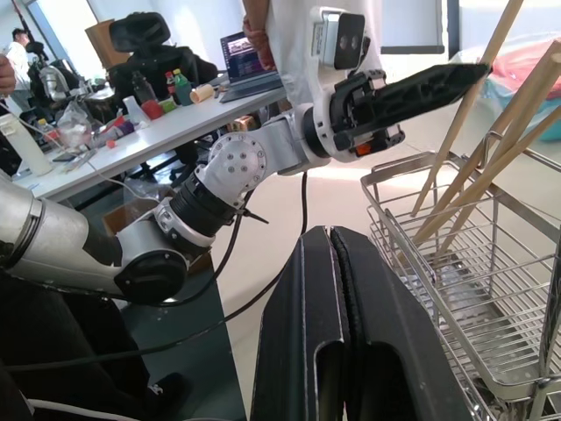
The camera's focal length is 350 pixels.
> Under 0.15 m from the camera, the spot at pixel (468, 67)?
1: Yes 2: No
2: No
> What is the direct line distance between the spot at pixel (323, 136) and the spot at pixel (117, 252)?
1: 0.545 m 2: 0.341 m 3: 0.213 m
3: 0.213 m
> Which sits in front relative to the camera, the spot at pixel (323, 136) or the spot at pixel (499, 80)?
1: the spot at pixel (323, 136) 2: the spot at pixel (499, 80)
1: the spot at pixel (323, 136)
> How far off is the spot at pixel (231, 160) from whoever took this picture?
1: 0.640 m 2: 0.317 m
2: 0.317 m
> Distance of the spot at pixel (150, 106) from the lens?
1: 5.516 m 2: 0.756 m 3: 2.844 m 4: 1.466 m
4: 1.466 m
> What's the camera depth reading for the spot at pixel (89, 160)?
1: 1.223 m 2: 0.327 m 3: 0.788 m 4: 0.508 m
1: 1.223 m
> Tell me the distance between the camera and the spot at pixel (117, 252).
1: 0.508 m 2: 0.318 m
2: 0.318 m
> I need the actual distance from the spot at pixel (231, 160) to the spot at pixel (499, 80), not the on-screen one.
1: 0.528 m 2: 0.366 m
1: 0.528 m
